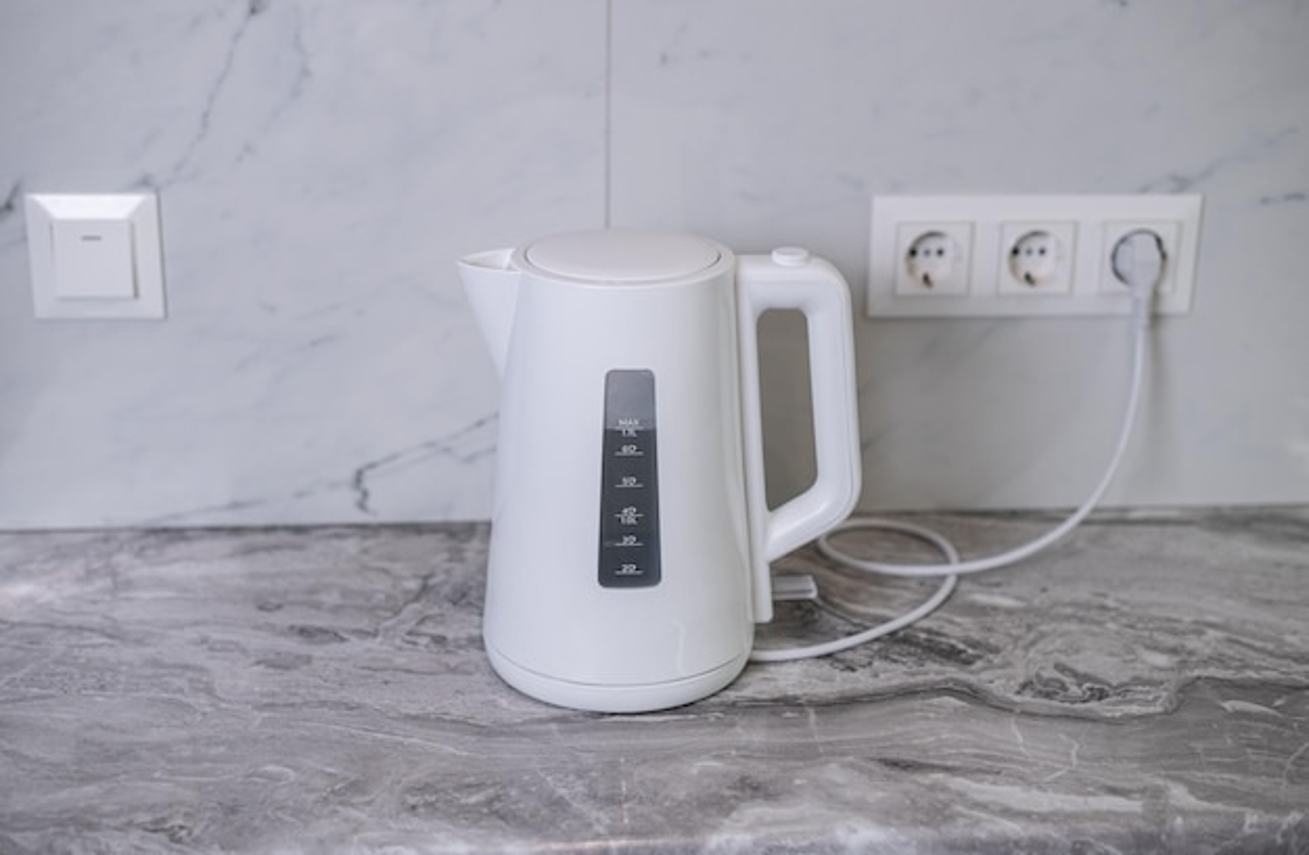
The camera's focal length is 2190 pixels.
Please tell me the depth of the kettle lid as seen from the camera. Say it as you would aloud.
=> one hundred thirteen centimetres
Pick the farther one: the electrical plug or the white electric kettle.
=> the electrical plug
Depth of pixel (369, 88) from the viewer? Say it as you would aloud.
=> one hundred twenty-eight centimetres
